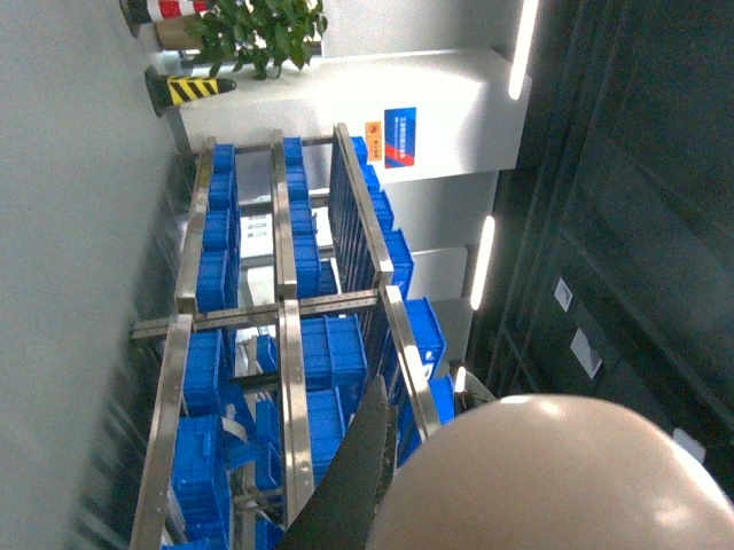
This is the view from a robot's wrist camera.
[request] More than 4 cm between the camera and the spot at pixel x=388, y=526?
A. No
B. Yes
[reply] B
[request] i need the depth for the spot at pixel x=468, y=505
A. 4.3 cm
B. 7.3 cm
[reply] B
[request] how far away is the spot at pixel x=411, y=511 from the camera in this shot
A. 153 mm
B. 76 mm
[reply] B
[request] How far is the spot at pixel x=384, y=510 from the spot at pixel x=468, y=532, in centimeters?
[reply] 1.5 cm
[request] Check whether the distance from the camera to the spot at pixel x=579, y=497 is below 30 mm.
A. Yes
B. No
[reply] B
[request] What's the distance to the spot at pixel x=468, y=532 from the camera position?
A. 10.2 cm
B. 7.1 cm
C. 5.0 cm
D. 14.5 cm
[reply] B
